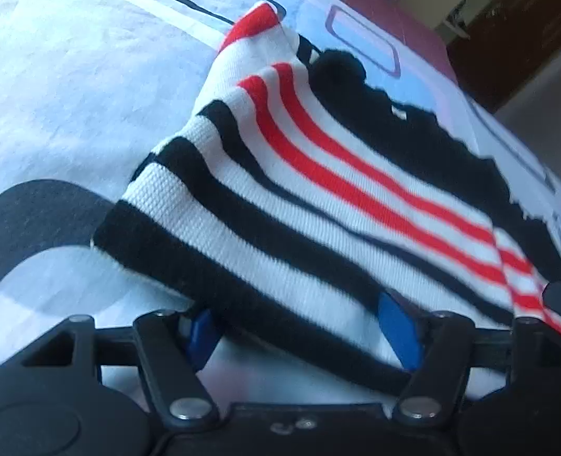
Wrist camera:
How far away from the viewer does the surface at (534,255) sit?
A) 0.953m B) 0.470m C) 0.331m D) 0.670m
C
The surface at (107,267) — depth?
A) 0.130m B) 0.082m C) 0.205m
A
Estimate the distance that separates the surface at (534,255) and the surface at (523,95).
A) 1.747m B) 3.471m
B
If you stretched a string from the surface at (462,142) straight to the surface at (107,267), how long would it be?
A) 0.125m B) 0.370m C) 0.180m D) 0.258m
B
